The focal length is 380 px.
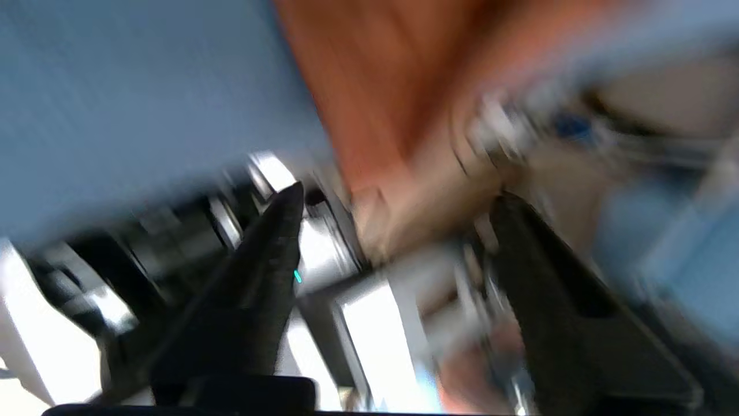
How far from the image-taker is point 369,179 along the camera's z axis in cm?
17.5

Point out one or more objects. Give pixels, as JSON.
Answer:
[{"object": "blue bed", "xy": [127, 98]}, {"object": "rust-brown shorts", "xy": [370, 74]}]
